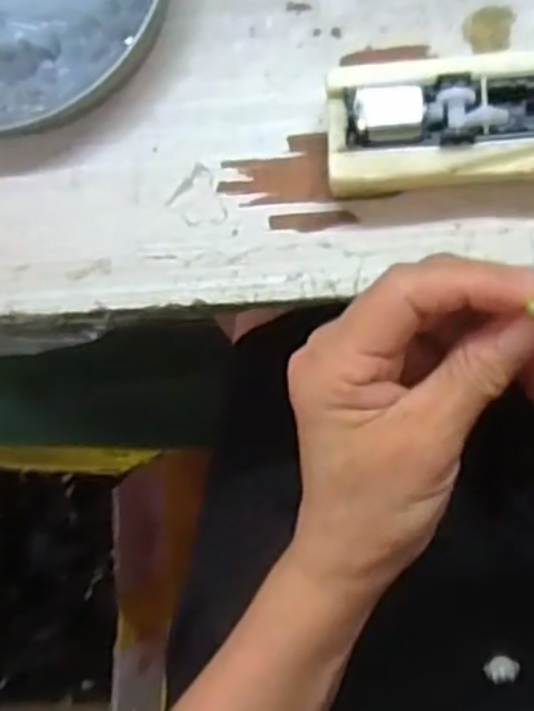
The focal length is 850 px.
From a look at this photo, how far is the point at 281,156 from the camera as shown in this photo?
0.342 meters

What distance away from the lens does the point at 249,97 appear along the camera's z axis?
0.346 m

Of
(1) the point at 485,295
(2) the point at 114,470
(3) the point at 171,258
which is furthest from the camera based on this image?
(2) the point at 114,470

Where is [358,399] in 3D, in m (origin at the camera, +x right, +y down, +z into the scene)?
(0.027, 0.013, 0.247)

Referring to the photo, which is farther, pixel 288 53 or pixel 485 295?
pixel 288 53

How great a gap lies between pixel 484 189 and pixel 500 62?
46 millimetres

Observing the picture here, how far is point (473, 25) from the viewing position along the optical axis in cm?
33.2

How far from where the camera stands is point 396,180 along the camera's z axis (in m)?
0.313

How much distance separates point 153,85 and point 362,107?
94mm

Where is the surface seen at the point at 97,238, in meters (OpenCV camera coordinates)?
(-0.067, -0.047, 0.350)

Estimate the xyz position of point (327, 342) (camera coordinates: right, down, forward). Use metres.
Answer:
(0.018, -0.004, 0.247)

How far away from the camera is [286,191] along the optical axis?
34.1cm

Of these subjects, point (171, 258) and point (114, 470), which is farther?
point (114, 470)

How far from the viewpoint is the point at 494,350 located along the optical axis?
24.7 cm

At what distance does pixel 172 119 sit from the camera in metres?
0.351

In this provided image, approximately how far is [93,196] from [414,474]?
0.604 ft

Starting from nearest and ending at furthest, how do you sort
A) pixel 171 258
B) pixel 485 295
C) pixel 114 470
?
1. pixel 485 295
2. pixel 171 258
3. pixel 114 470

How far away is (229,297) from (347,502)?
0.117m

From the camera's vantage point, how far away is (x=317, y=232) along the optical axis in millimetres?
338

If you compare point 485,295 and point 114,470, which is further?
point 114,470

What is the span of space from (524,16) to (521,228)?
0.083m

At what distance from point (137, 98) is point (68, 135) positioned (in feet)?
0.108

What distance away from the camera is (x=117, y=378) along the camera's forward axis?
1.054m
